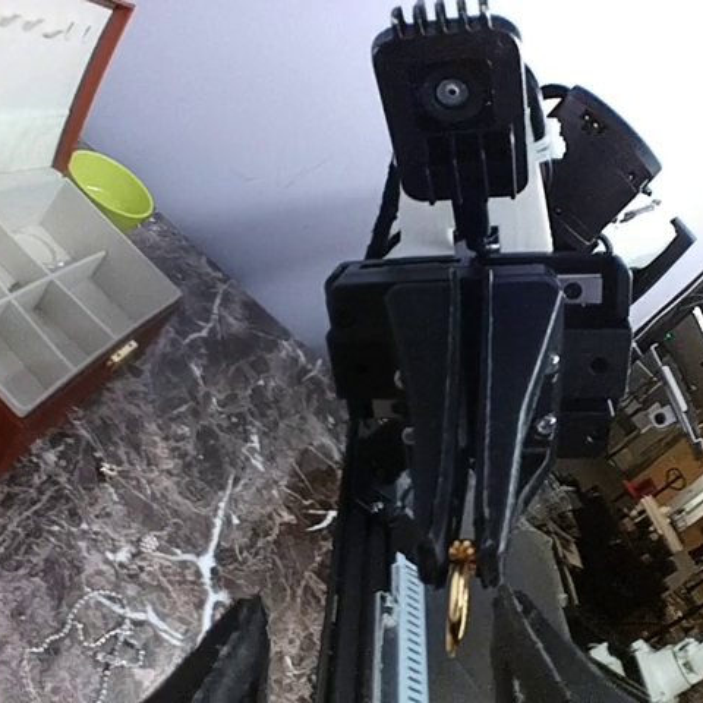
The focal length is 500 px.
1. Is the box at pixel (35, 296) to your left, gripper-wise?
yes
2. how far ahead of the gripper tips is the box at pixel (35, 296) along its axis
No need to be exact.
Roughly 0.25 metres.
